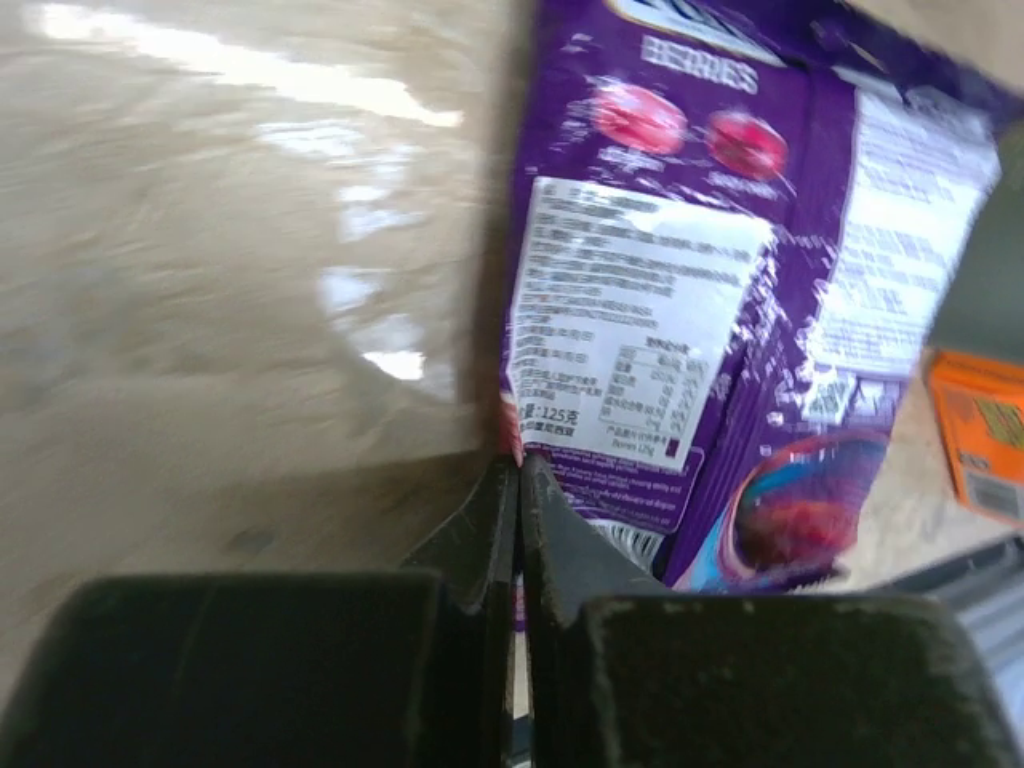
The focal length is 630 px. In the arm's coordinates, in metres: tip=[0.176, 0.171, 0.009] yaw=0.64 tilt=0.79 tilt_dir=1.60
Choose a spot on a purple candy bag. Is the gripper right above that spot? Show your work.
Purple candy bag: pixel (727, 292)
Spot straight below the gripper: (508, 463)
Error right in the image ~ 0.036 m
Error up in the image ~ 0.042 m
Image right, in the arm's axes = (cos(yaw), sin(yaw)) = (cos(0.64), sin(0.64)) = (0.802, 0.597)
Image up, in the arm's axes = (-sin(yaw), cos(yaw)) = (-0.597, 0.802)
Move = error right * image right + error up * image up = 0.036 * (0.802, 0.597) + 0.042 * (-0.597, 0.802) = (0.004, 0.055) m
New position = tip + move = (0.176, 0.171) + (0.004, 0.055) = (0.180, 0.226) m
Length of the move = sqrt(0.004**2 + 0.055**2) = 0.055 m
Lined up (within 0.02 m)? 0.055 >= 0.02, so no
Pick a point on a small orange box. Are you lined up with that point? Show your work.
Small orange box: pixel (976, 391)
Spot straight below the gripper: (508, 463)
Error right in the image ~ 0.199 m
Error up in the image ~ -0.005 m (as if seen from straight overhead; perspective puts the point's pixel above the landing spot)
Image right, in the arm's axes = (cos(yaw), sin(yaw)) = (cos(0.64), sin(0.64)) = (0.802, 0.597)
Image up, in the arm's axes = (-sin(yaw), cos(yaw)) = (-0.597, 0.802)
Move = error right * image right + error up * image up = 0.199 * (0.802, 0.597) + (-0.005) * (-0.597, 0.802) = (0.163, 0.115) m
New position = tip + move = (0.176, 0.171) + (0.163, 0.115) = (0.339, 0.286) m
Length of the move = sqrt(0.163**2 + 0.115**2) = 0.199 m
Lined up (within 0.02 m)? 0.199 >= 0.02, so no
